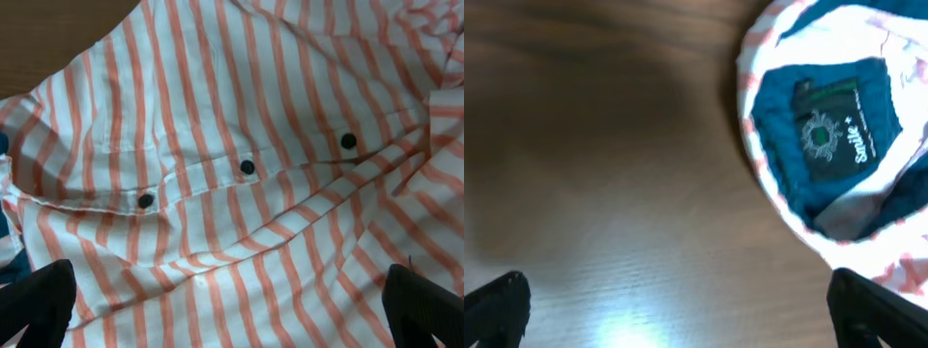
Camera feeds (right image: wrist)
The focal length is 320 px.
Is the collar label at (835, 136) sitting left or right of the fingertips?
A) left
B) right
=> B)
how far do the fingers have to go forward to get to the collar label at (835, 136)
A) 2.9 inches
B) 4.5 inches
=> B)
